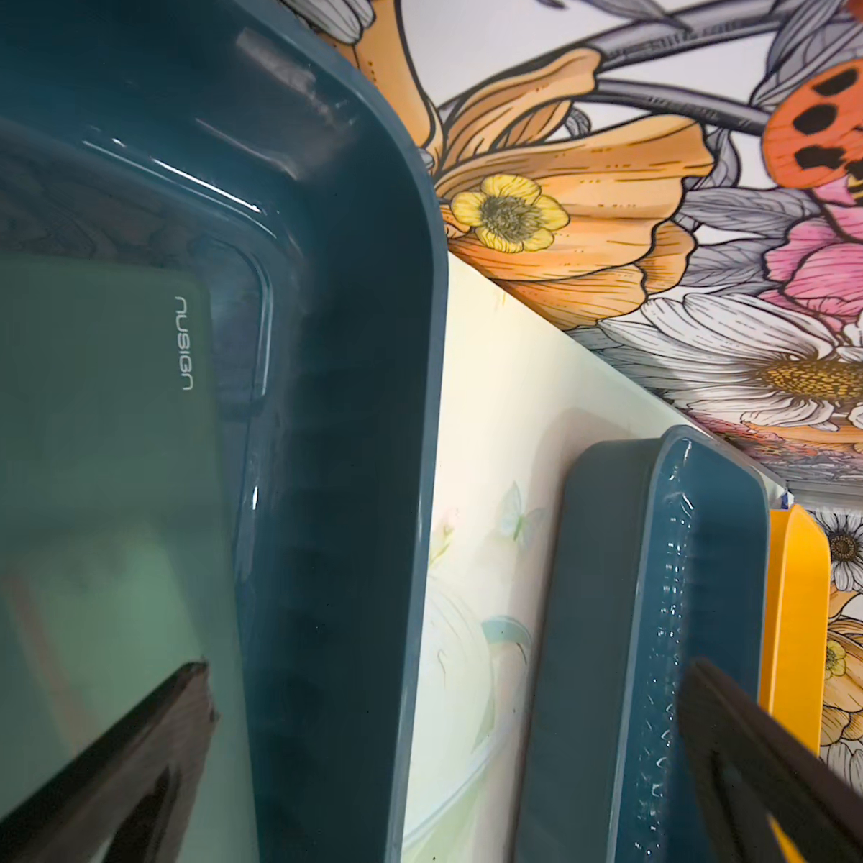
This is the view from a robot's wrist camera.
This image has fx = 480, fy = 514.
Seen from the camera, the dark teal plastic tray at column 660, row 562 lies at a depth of 17 inches.
